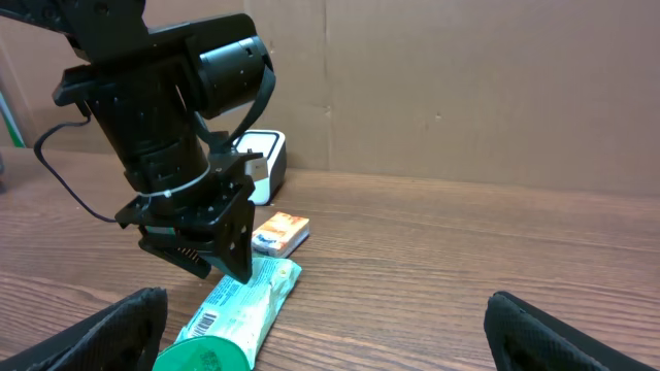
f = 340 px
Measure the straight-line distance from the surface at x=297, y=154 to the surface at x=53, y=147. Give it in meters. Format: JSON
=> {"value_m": 0.662}
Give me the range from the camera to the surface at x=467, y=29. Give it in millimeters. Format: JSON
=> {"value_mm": 503}
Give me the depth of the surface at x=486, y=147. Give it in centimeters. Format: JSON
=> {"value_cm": 56.9}
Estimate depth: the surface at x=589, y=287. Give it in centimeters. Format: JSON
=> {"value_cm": 35.6}
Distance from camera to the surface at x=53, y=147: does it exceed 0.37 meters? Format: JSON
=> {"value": true}
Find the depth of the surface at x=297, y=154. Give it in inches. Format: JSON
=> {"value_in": 26.2}
